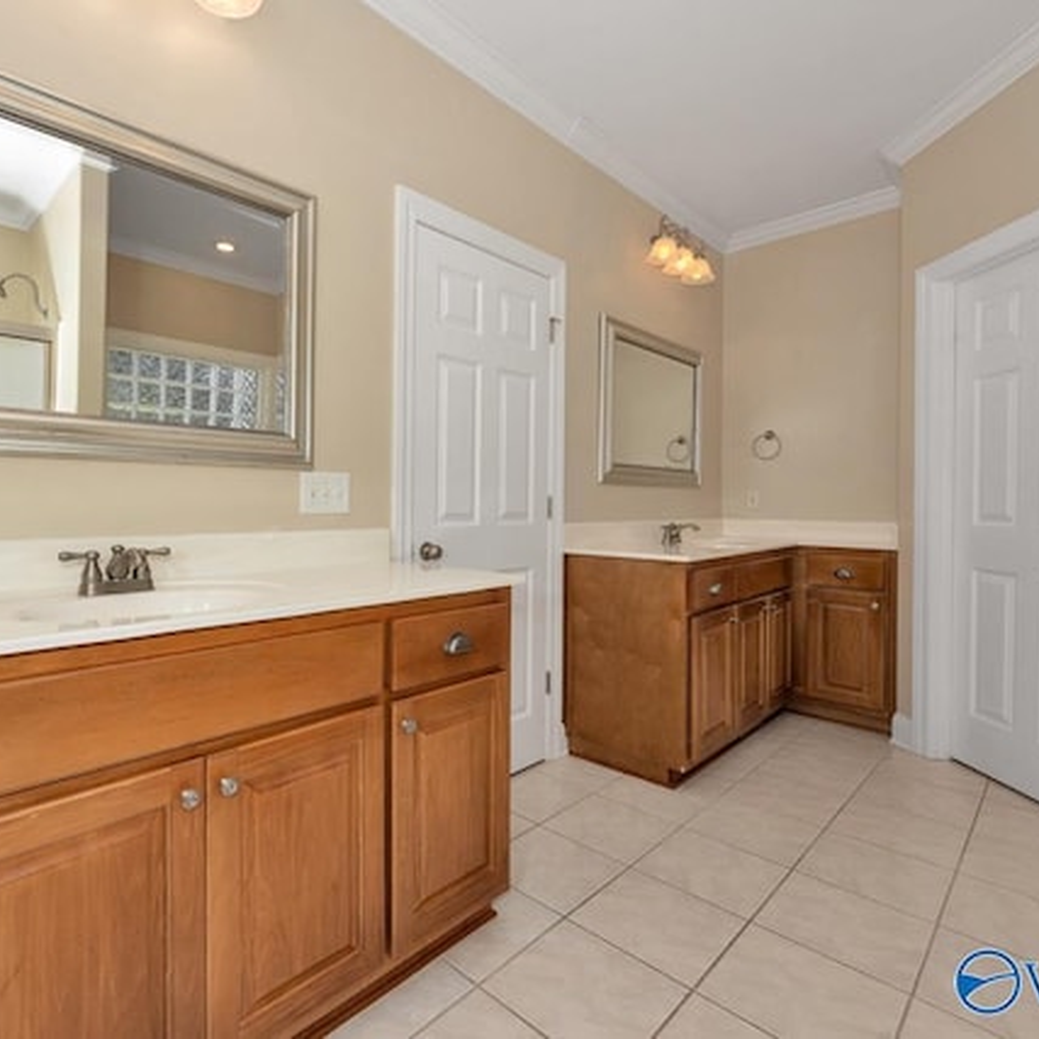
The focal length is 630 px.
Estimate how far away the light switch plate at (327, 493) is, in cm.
185.5
